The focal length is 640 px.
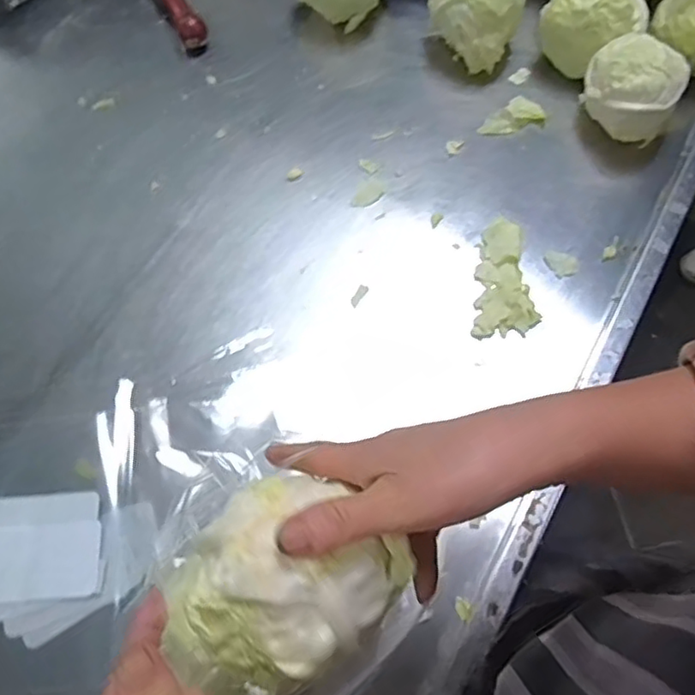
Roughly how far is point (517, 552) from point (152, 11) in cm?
74.9

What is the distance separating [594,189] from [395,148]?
215 mm

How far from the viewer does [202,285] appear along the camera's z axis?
0.65 meters

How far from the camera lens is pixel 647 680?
243mm

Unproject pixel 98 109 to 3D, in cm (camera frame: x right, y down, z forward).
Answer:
(-27.6, -26.5, 73.7)

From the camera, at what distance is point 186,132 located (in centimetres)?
72.1

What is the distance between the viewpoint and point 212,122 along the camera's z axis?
0.72 meters

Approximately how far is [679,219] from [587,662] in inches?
18.03

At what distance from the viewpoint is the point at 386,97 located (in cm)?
72.1

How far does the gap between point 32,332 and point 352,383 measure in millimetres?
312

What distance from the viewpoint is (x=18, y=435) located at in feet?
1.90

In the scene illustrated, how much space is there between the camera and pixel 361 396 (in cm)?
59.0

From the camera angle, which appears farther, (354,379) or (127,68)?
(127,68)

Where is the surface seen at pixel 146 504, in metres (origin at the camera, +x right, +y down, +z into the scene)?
(-0.168, 0.134, 0.551)

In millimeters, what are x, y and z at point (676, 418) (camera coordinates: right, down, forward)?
(148, 32, 282)

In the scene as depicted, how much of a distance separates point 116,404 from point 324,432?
0.623 ft

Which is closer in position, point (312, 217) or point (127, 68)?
point (312, 217)

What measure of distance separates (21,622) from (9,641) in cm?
1.5

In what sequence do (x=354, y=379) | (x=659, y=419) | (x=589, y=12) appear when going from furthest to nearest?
(x=589, y=12) → (x=354, y=379) → (x=659, y=419)

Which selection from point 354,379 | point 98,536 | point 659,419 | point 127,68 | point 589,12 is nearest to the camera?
point 659,419

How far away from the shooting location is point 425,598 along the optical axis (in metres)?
0.33

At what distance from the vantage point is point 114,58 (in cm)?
77.3

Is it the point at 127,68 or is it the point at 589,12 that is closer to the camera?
the point at 589,12
